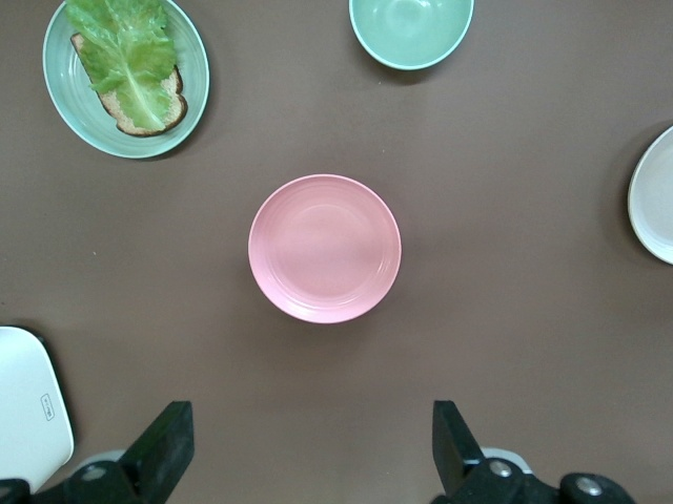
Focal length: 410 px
Question: width of the pink plate (mm)?
Answer: 198

Question: Find the depth of the pink plate. Use mm.
Answer: 552

Question: Please report the distance between the lens and the green bowl at [407, 34]. Use mm.
Answer: 487

Question: need distance the green bowl at [407, 34] to the pink plate at [323, 246]
Use mm.
Answer: 282

